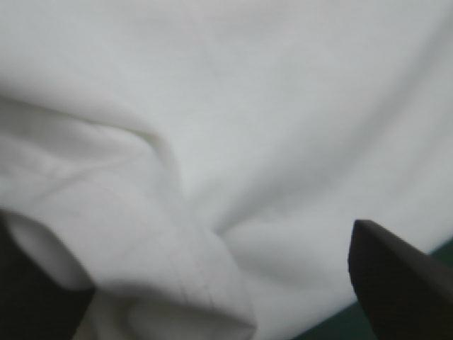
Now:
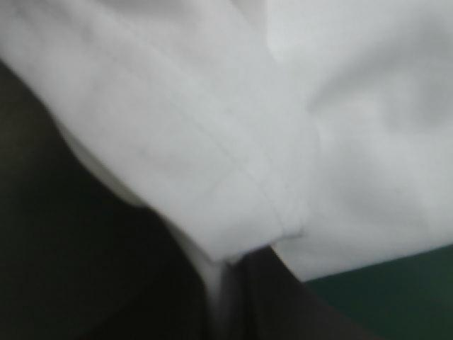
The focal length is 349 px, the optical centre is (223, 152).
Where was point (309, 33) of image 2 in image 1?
[252, 159]
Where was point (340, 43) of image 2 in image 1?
[275, 162]
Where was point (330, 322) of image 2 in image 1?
on the gripper
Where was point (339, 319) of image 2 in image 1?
on the gripper
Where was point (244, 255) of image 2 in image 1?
on the gripper
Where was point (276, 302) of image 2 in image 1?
on the gripper
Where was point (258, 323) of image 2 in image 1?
on the gripper
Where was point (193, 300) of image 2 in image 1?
on the gripper
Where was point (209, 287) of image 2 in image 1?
on the gripper
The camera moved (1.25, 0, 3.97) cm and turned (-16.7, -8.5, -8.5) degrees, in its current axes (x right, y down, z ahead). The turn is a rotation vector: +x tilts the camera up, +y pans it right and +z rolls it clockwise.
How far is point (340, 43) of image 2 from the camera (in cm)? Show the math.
In image 1: (275, 162)
Lens distortion: small
With the camera's turn undone = (275, 162) rotated by (16.7, 8.5, 8.5) degrees = (338, 69)
Disparity in y = 69 - 43 = 26 px
Pixels from centre = 69 - 152 = -83 px
Depth = (focal length × move down - pixels from centre × move ahead) / disparity = (349 × 0 - (-83) × 3.97) / 26 = (0 - (-329.51)) / 26 = 329.51 / 26 = 12.7 cm
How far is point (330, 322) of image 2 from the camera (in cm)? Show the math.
In image 1: it moves with the camera, so can't triangulate
Depth ≈ 6.3 cm
